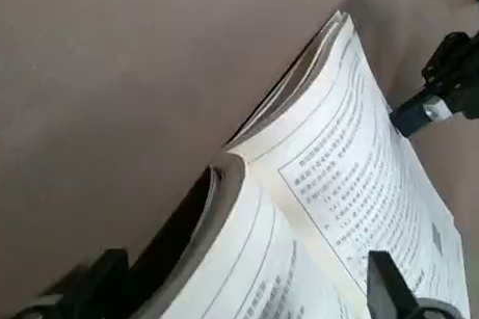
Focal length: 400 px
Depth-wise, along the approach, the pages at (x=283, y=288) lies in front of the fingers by 0.3 inches.
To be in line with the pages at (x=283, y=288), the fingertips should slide 0.5 inches right.
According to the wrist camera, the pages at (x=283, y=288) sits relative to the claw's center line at 0.7 inches down.
